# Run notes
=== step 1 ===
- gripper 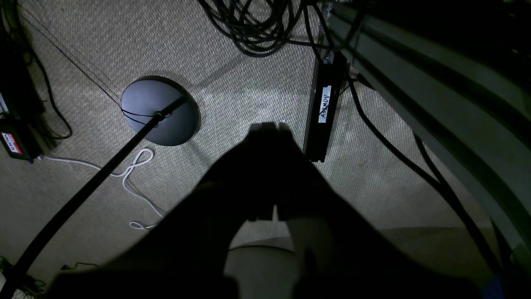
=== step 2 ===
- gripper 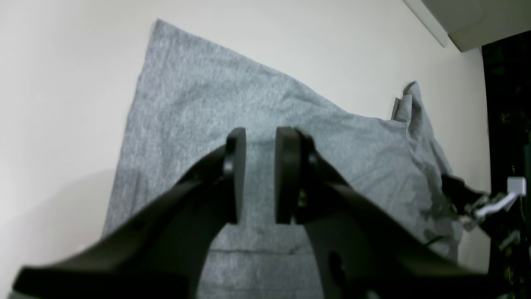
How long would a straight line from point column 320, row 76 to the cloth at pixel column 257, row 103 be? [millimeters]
Somewhere around 123 mm.
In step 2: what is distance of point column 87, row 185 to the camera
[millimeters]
I'd estimate 184 mm.
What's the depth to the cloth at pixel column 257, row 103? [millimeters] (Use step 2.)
268 mm.
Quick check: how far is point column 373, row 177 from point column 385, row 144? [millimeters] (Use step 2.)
Approximately 64 mm.
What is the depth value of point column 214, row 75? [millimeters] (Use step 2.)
Approximately 248 mm.
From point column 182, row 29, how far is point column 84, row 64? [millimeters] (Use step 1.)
They're about 330 mm apart.
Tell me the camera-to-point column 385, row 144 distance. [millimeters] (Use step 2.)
It's about 386 mm away.
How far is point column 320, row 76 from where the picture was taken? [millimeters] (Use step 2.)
Roughly 332 mm from the viewpoint.
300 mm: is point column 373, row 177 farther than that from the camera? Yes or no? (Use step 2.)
yes
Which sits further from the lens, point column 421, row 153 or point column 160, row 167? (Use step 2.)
The farther one is point column 421, row 153.
